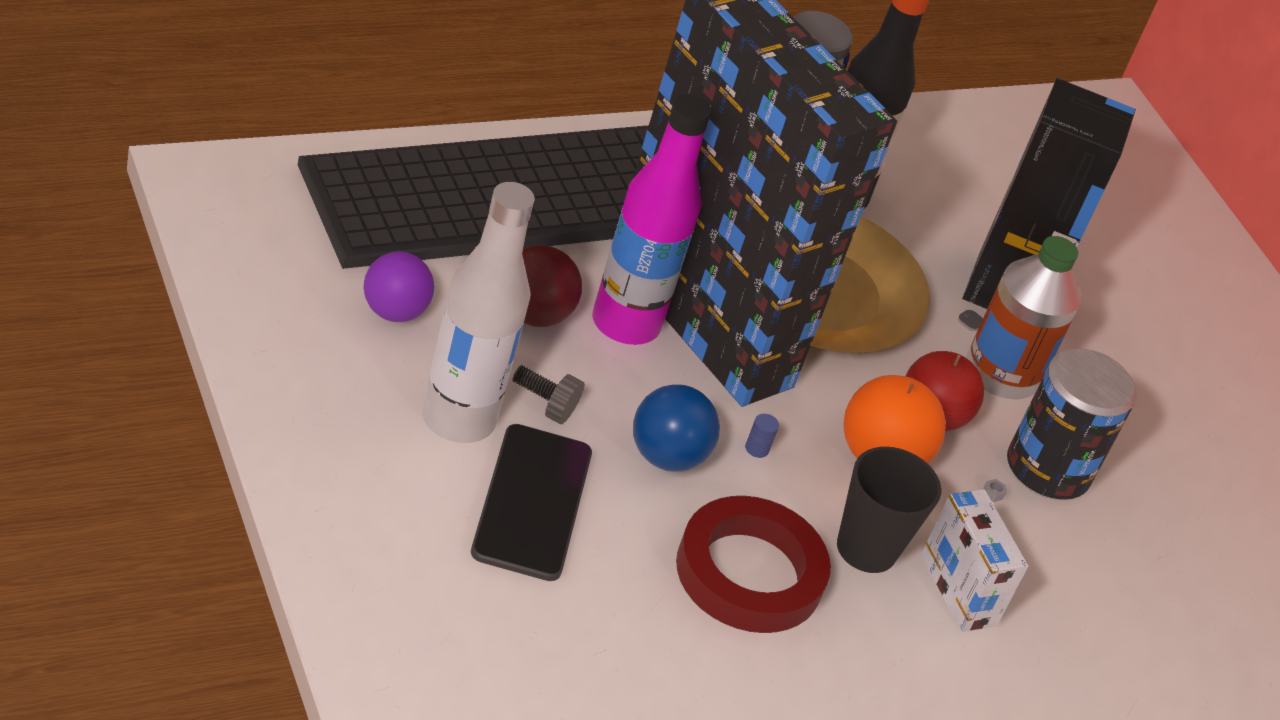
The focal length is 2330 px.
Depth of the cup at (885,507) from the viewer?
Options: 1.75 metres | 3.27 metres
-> 1.75 metres
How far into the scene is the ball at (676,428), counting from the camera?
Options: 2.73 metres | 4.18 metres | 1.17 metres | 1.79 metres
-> 1.79 metres
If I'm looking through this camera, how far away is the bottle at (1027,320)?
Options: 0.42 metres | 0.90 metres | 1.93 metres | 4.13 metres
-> 1.93 metres
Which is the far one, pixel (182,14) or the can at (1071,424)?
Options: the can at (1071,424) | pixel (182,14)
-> pixel (182,14)
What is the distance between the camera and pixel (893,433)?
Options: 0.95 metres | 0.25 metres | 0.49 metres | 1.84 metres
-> 1.84 metres
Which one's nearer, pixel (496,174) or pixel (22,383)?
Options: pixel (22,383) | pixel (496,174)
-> pixel (496,174)
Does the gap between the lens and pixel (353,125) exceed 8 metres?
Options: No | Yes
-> No
